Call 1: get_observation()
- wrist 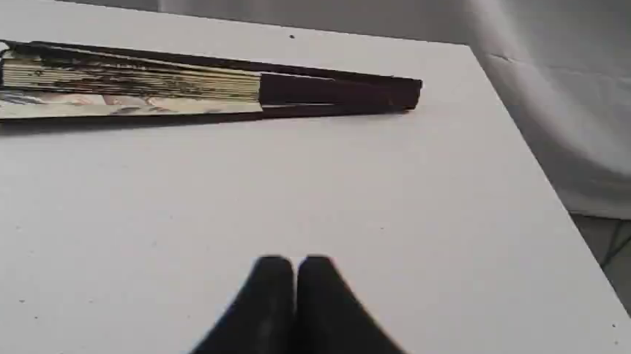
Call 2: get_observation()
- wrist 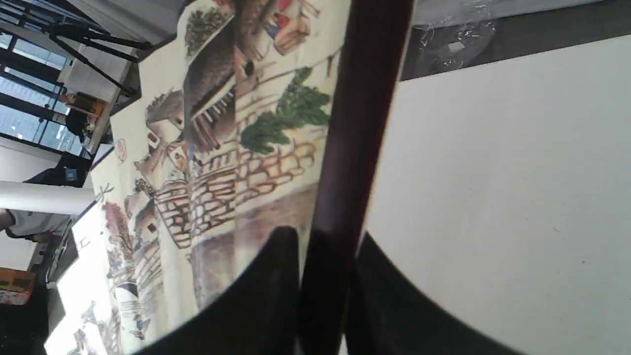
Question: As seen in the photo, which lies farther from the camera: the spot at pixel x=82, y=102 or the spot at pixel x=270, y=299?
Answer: the spot at pixel x=82, y=102

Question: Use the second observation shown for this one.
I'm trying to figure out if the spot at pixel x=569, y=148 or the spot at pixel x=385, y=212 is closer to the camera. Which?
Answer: the spot at pixel x=569, y=148

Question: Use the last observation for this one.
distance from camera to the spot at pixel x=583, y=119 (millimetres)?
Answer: approximately 260mm

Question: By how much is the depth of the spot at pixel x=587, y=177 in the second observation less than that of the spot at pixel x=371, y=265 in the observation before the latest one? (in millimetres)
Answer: 154mm

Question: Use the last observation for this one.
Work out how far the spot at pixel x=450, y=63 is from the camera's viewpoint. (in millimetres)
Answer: approximately 1408mm

